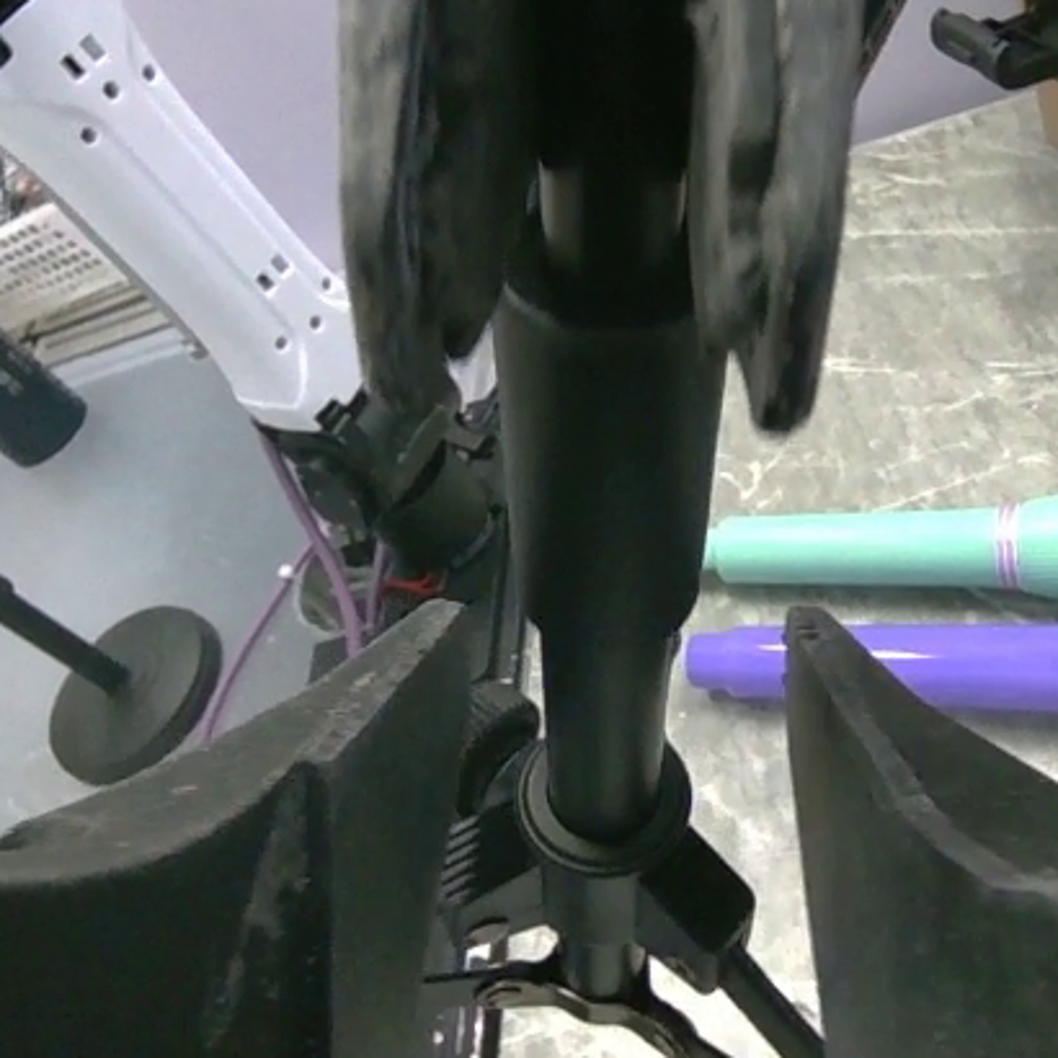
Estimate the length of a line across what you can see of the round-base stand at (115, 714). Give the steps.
Physical size ≈ 11.1 cm
Edges: (63, 767), (207, 623)
Size in pixels = √((207 - 63)² + (767 - 623)²) = 204 px
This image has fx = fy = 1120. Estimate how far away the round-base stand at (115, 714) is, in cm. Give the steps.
Distance = focal length · physical size / size in pixels = 1120 · 11.1 / 204 = 60.9 cm
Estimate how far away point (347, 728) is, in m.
0.098
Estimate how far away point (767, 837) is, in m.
0.467
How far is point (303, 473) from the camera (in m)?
0.537
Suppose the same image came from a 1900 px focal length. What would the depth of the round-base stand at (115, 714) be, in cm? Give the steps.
Distance = focal length · physical size / size in pixels = 1900 · 11.1 / 204 = 103.4 cm
